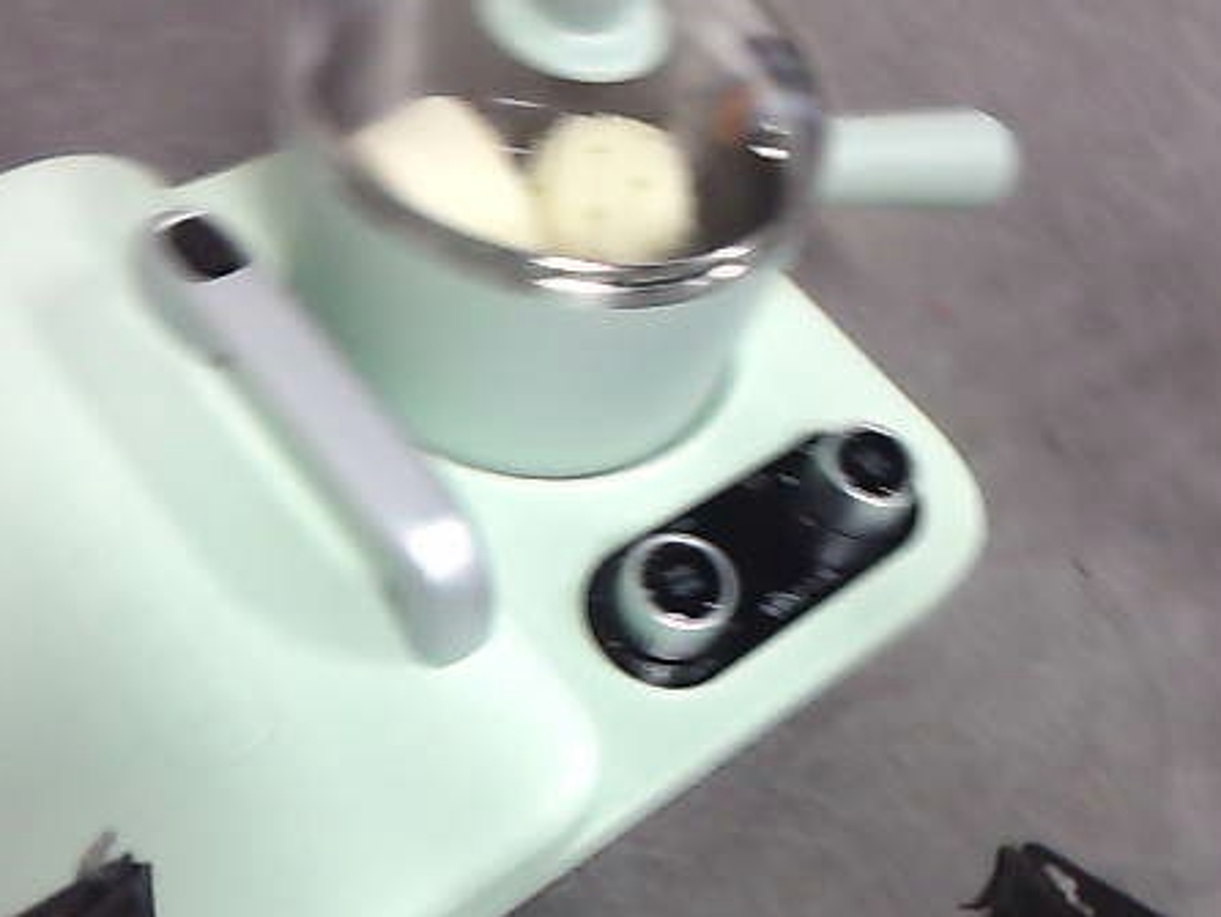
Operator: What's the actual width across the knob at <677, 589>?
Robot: Approximately 3.8 centimeters.
